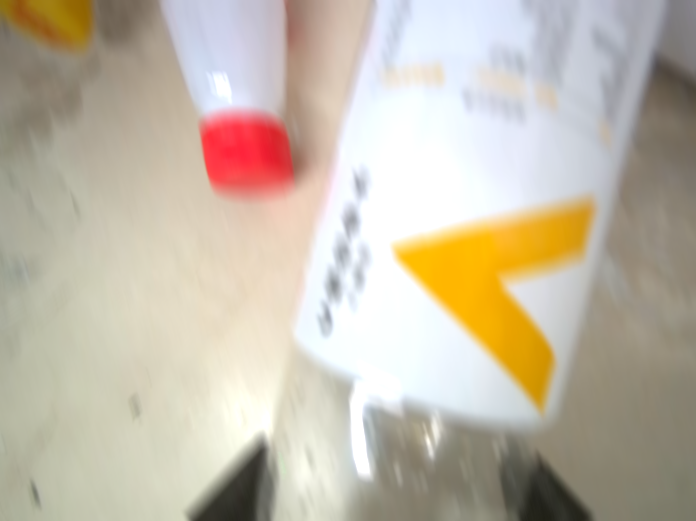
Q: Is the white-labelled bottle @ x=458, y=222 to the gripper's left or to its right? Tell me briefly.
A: In the photo, the white-labelled bottle @ x=458, y=222 is found to the right of the gripper.
